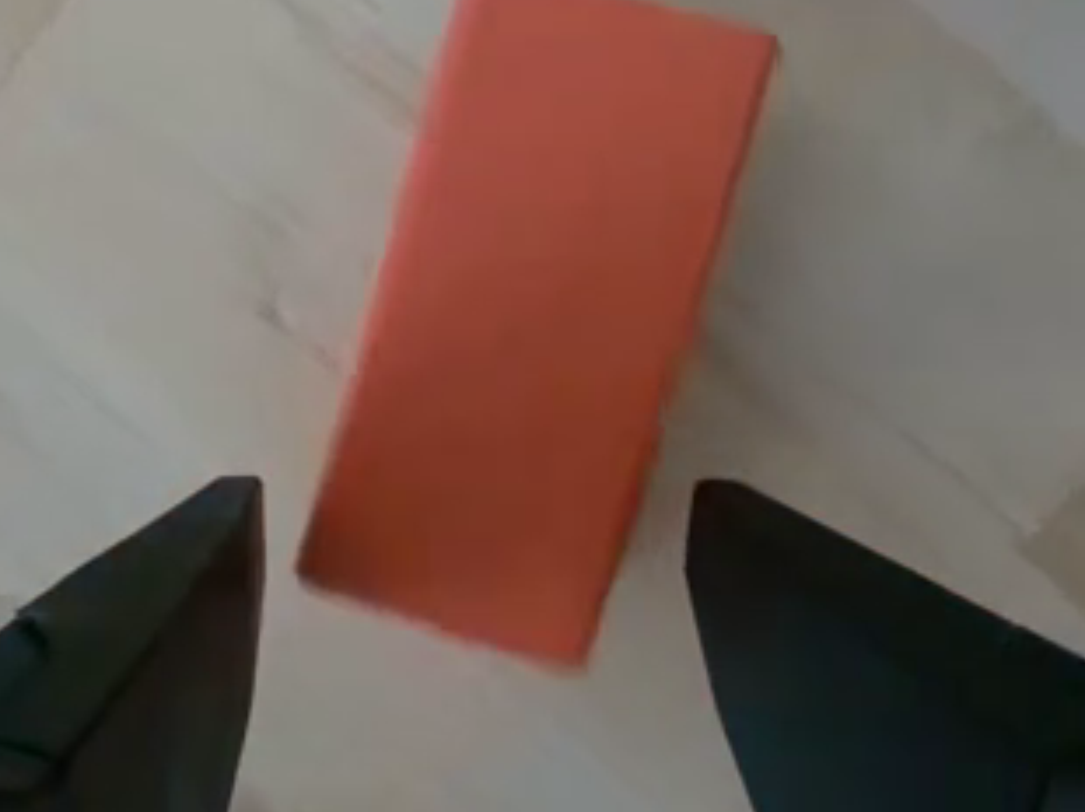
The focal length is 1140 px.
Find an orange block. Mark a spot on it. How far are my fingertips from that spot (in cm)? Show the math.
Where the fingertips would meet: pixel (497, 537), depth: about 11.0 cm
Orange block: pixel (589, 113), depth: about 9.8 cm
Forward = object depth - fingertip depth = 9.8 - 11.0 = -1.2 cm
Right of the fingertips: about 0.7 cm
Down from the fingertips: about -3.9 cm
Straight-line distance = sqrt(forward^2 + right^2 + down^2) = sqrt((-1.2)^2 + 0.7^2 + (-3.9)^2) = 4.1 cm
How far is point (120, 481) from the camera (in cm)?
13.7
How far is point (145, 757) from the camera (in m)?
0.068
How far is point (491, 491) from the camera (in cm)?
10.0
